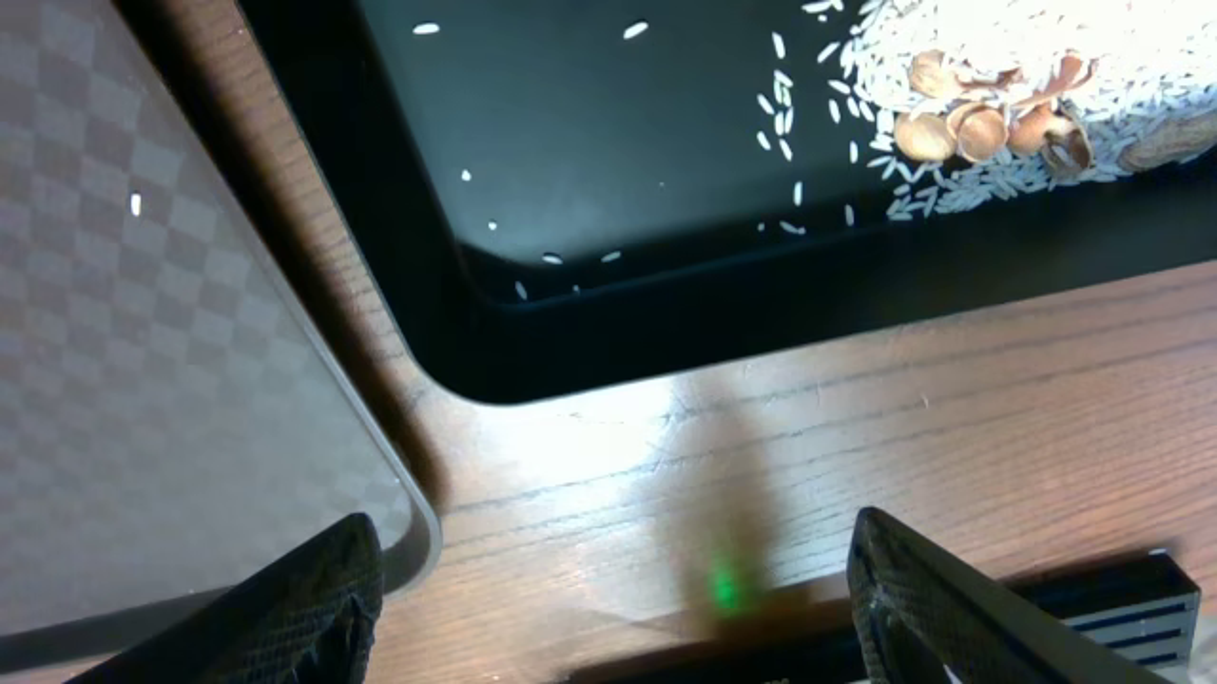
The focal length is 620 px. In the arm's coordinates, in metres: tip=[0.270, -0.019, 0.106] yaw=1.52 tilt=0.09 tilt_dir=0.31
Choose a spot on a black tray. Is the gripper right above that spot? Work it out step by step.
Black tray: pixel (598, 126)
Going straight down, the gripper lands at: (593, 266)
Error right in the image ≈ 0.001 m
Error up in the image ≈ 0.044 m
Image right, in the arm's axes = (cos(yaw), sin(yaw)) = (cos(1.52), sin(1.52)) = (0.051, 0.999)
Image up, in the arm's axes = (-sin(yaw), cos(yaw)) = (-0.999, 0.051)
Move = error right · image right + error up · image up = 0.001 · (0.051, 0.999) + 0.044 · (-0.999, 0.051) = (-0.044, 0.003) m
Goal = tip + move = (0.270, -0.019) + (-0.044, 0.003) = (0.226, -0.016) m
Length of the move = √((-0.044)² + 0.003²) = 0.044 m
Lined up (within 0.02 m)? 0.044 ≥ 0.02, so no
